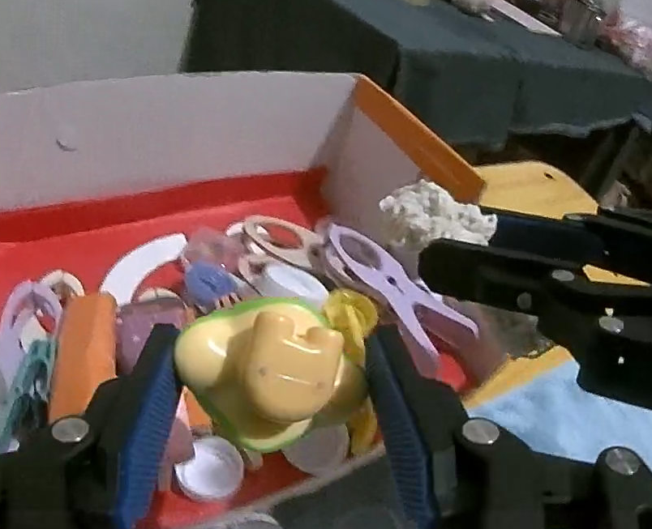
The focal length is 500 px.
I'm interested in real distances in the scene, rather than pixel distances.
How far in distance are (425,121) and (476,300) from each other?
62.0 centimetres

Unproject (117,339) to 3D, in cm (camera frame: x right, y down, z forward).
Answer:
(-9.1, 3.5, 20.4)

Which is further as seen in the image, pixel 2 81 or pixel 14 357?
pixel 2 81

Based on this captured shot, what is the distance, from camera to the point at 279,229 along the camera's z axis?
0.337 meters

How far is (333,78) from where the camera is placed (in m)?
0.321

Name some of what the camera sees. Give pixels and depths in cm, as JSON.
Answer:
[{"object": "box", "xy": [143, 134], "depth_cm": 27.6}]

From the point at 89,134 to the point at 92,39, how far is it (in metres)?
0.946

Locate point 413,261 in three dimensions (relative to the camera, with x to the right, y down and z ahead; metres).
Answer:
(0.058, -0.002, 0.325)

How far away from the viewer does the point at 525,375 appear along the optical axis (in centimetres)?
33.0

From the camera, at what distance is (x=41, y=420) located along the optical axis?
172 millimetres

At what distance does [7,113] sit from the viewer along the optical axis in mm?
215

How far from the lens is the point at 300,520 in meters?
0.220

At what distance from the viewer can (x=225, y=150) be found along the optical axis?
1.046ft

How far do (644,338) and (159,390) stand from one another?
0.109m

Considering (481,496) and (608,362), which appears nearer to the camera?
(481,496)

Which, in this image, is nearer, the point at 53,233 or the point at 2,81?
the point at 53,233

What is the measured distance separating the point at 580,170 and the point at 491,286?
1544 millimetres

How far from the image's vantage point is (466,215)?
17.5cm
